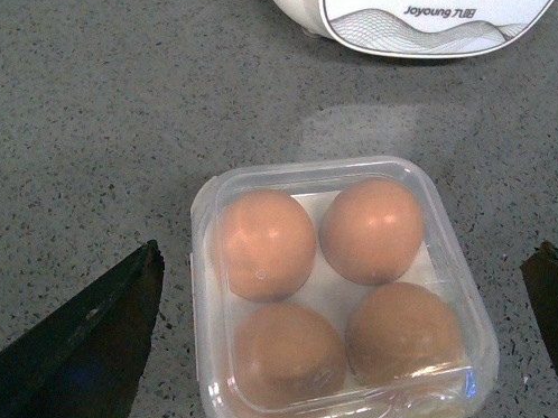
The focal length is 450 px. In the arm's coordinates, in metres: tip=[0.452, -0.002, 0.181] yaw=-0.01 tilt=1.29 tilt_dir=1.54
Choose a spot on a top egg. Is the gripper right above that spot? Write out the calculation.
Top egg: pixel (373, 222)
Spot straight below the gripper: (317, 350)
Offset right in the picture: about 0.022 m
Offset up in the picture: about 0.047 m
Picture right, in the arm's axes = (cos(yaw), sin(yaw)) = (cos(-0.01), sin(-0.01)) = (1.000, -0.010)
Picture up, in the arm's axes = (-sin(yaw), cos(yaw)) = (0.010, 1.000)
Move = offset right * picture right + offset up * picture up = 0.022 * (1.000, -0.010) + 0.047 * (0.010, 1.000) = (0.022, 0.047) m
Goal = tip + move = (0.452, -0.002) + (0.022, 0.047) = (0.474, 0.045) m
Distance to move = sqrt(0.022^2 + 0.047^2) = 0.052 m
Lined up (within 0.02 m)? 0.052 >= 0.02, so no
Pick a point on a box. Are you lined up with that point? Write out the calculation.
Box: pixel (443, 393)
Spot straight below the gripper: (317, 350)
Offset right in the picture: about 0.041 m
Offset up in the picture: about -0.009 m
Picture right, in the arm's axes = (cos(yaw), sin(yaw)) = (cos(-0.01), sin(-0.01)) = (1.000, -0.010)
Picture up, in the arm's axes = (-sin(yaw), cos(yaw)) = (0.010, 1.000)
Move = offset right * picture right + offset up * picture up = 0.041 * (1.000, -0.010) + (-0.009) * (0.010, 1.000) = (0.041, -0.009) m
Goal = tip + move = (0.452, -0.002) + (0.041, -0.009) = (0.493, -0.011) m
Distance to move = sqrt(0.041^2 + (-0.009)^2) = 0.042 m
Lined up (within 0.02 m)? 0.042 >= 0.02, so no
